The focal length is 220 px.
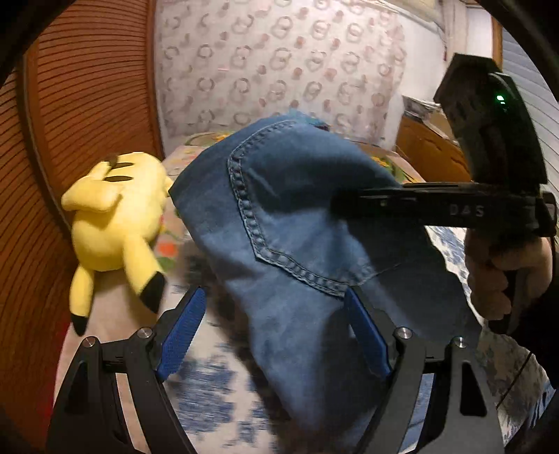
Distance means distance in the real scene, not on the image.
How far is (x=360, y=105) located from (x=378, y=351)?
80.27 inches

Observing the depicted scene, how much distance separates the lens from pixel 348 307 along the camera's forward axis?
4.11 inches

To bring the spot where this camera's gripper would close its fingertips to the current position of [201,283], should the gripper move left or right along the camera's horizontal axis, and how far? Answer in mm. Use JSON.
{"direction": "left", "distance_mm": 63}

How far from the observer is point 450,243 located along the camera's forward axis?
0.24 meters

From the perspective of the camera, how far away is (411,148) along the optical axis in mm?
1573

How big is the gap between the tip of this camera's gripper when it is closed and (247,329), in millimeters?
49

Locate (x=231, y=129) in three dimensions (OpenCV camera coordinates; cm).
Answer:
(-36.7, -91.1, 168.3)

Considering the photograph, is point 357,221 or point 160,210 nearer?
point 357,221

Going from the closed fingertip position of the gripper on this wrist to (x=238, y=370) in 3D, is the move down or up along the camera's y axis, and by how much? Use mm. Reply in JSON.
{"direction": "down", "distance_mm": 62}

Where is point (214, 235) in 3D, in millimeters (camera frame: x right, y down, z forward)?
(-39, 1, 138)

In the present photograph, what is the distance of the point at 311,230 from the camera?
0.476 ft

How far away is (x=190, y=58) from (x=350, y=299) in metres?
1.94

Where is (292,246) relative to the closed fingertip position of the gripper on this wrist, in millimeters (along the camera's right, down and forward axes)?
(12, -27, 7)

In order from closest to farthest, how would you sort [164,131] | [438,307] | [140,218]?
[438,307] < [140,218] < [164,131]

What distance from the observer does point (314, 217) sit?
150 mm

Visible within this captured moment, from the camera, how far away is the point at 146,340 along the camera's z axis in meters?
0.07

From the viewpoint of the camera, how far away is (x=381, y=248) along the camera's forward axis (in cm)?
13.8

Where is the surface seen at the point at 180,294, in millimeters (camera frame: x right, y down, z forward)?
(-80, 52, 169)

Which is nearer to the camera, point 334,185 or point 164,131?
point 334,185

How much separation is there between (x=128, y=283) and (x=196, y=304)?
1.287 feet

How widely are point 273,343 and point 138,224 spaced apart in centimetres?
37.2

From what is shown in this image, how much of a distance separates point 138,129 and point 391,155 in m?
1.44

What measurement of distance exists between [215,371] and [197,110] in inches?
75.59

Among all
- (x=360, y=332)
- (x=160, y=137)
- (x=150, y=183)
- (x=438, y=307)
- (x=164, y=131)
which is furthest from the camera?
(x=164, y=131)

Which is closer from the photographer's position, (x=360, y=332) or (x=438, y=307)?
(x=360, y=332)

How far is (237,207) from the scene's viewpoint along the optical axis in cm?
14.2

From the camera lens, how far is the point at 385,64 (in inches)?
48.84
